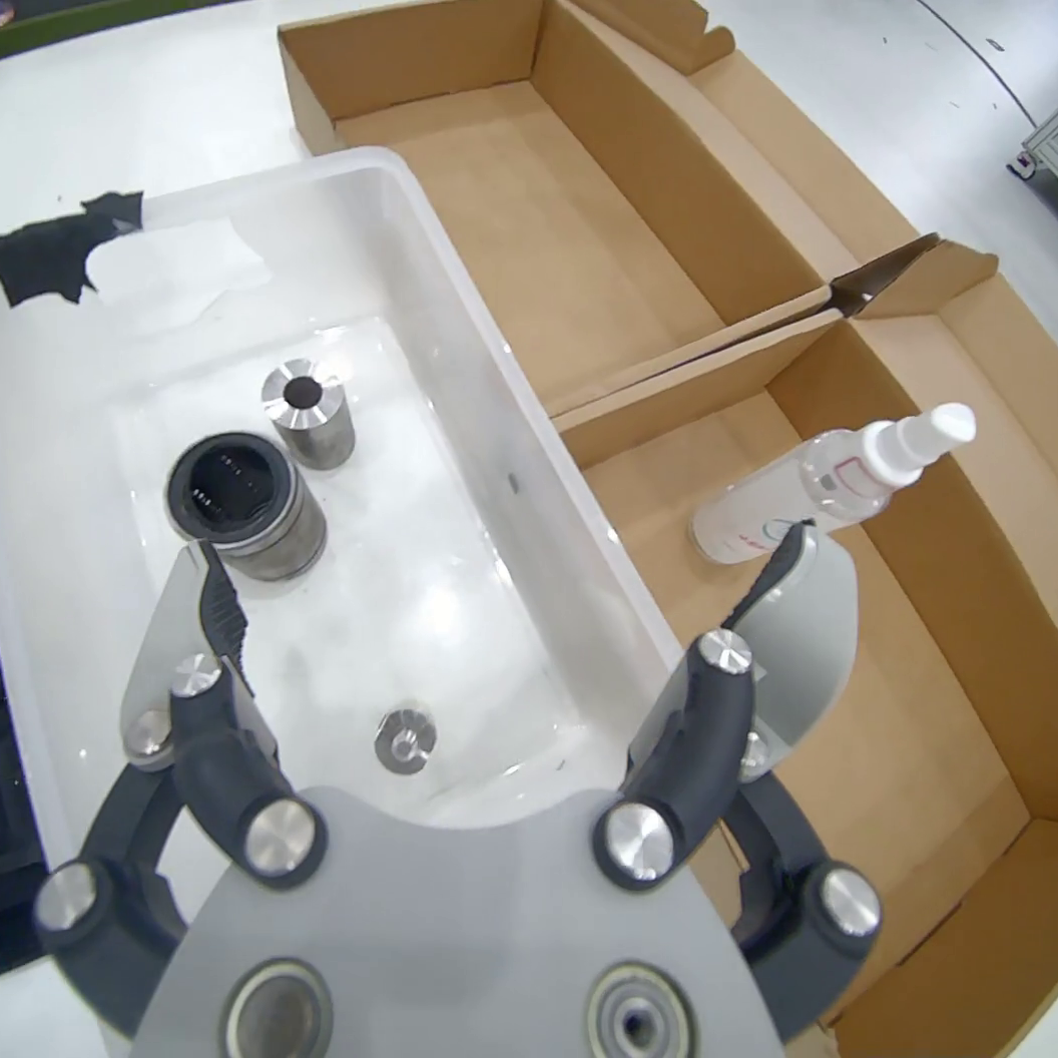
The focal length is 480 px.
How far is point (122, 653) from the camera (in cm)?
22.1
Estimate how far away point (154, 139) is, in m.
0.336
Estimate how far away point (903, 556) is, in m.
0.270
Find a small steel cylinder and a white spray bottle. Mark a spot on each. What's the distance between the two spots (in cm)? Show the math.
Small steel cylinder: pixel (309, 415), depth ≈ 21.7 cm
White spray bottle: pixel (819, 488), depth ≈ 18.6 cm
Gap in the image plane ≈ 21.6 cm
Depth gap = 21.7 - 18.6 = 3.1 cm
Total distance = sqrt(gap in the image plane^2 + depth gap^2) = sqrt(21.6^2 + 3.1^2) = 21.8 cm
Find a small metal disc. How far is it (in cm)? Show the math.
Pixel: (404, 742)
Edge pixels: (390, 770), (419, 711)
Size in the image = sqrt((419 - 390)^2 + (770 - 711)^2) = 66 px
Physical size ≈ 2.4 cm
Distance from the camera = focal length * physical size / size in the image = 480 * 2.4 / 66 = 17.5 cm
